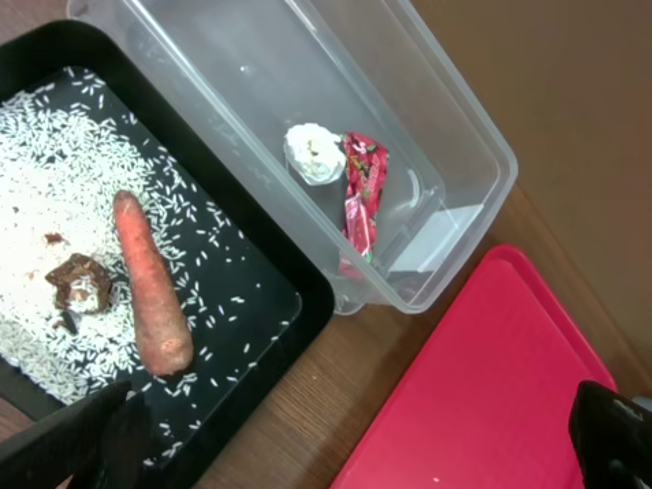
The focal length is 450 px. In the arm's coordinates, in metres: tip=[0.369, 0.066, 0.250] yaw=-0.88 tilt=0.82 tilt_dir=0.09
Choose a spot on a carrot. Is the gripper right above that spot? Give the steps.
Carrot: at (164, 346)
Where the gripper would land: (176, 356)
Gap right in the image ≈ -0.008 m
Gap up in the image ≈ 0.006 m
Image right, in the arm's axes = (cos(yaw), sin(yaw)) = (cos(-0.88), sin(-0.88)) = (0.637, -0.771)
Image up, in the arm's axes = (-sin(yaw), cos(yaw)) = (0.771, 0.637)
Move = gap right * image right + gap up * image up = -0.008 * (0.637, -0.771) + 0.006 * (0.771, 0.637) = (0.000, 0.010) m
Goal = tip + move = (0.369, 0.066) + (0.000, 0.010) = (0.369, 0.076) m
Distance to move = sqrt(0.000^2 + 0.010^2) = 0.010 m
Lined up (within 0.02 m)? 0.010 < 0.02, so yes
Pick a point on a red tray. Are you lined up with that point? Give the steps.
Red tray: at (469, 429)
Where the gripper would land: (176, 356)
Gap right in the image ≈ 0.289 m
Gap up in the image ≈ -0.079 m
Image right, in the arm's axes = (cos(yaw), sin(yaw)) = (cos(-0.88), sin(-0.88)) = (0.637, -0.771)
Image up, in the arm's axes = (-sin(yaw), cos(yaw)) = (0.771, 0.637)
Move = gap right * image right + gap up * image up = 0.289 * (0.637, -0.771) + (-0.079) * (0.771, 0.637) = (0.123, -0.273) m
Goal = tip + move = (0.369, 0.066) + (0.123, -0.273) = (0.492, -0.207) m
Distance to move = sqrt(0.123^2 + (-0.273)^2) = 0.299 m
Lined up (within 0.02 m)? 0.299 >= 0.02, so no
